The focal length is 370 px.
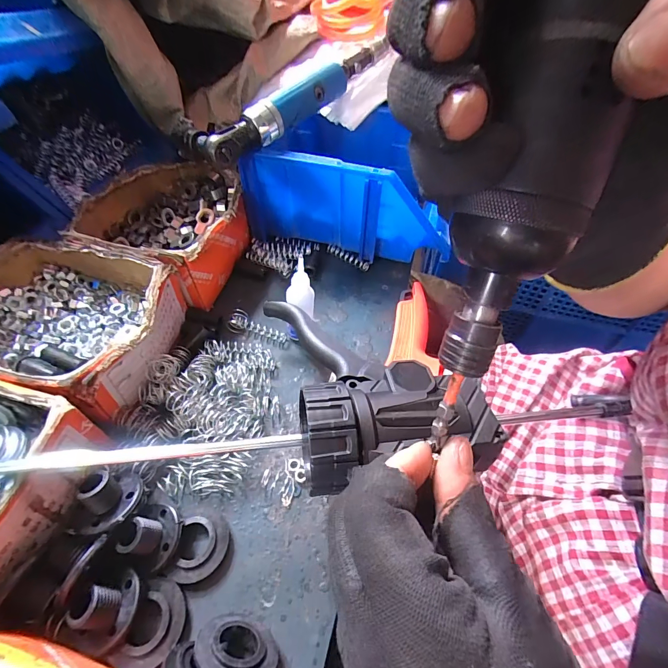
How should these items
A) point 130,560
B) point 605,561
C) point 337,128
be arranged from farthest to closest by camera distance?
1. point 337,128
2. point 605,561
3. point 130,560

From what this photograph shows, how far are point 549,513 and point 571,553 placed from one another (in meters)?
0.029

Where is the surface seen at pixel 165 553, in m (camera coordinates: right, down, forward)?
(-0.110, 0.143, 0.239)

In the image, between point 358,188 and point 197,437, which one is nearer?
point 197,437

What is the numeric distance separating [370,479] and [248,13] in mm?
555

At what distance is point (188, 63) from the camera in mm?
519

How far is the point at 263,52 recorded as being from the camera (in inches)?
18.95

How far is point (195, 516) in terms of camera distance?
0.845 feet

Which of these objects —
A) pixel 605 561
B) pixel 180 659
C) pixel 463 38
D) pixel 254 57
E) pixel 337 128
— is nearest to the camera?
pixel 463 38

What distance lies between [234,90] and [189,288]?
1.043 ft

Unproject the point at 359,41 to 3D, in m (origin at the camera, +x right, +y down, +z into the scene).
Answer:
(0.032, -0.364, 0.455)

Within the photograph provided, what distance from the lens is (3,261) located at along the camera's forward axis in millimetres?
336

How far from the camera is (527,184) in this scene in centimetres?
10.7

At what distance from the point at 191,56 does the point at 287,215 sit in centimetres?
29.9

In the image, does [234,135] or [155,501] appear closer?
[155,501]

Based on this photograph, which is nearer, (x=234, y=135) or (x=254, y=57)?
(x=234, y=135)

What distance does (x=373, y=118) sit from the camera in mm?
426

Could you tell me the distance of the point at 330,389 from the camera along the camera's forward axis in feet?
0.739

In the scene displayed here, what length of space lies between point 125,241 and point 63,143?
0.151m

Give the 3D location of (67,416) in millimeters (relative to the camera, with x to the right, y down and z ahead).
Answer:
(-170, 53, 233)

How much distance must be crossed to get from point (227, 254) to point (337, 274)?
0.404 ft

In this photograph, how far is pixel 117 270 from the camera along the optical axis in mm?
350

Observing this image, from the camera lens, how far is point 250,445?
22.6 centimetres
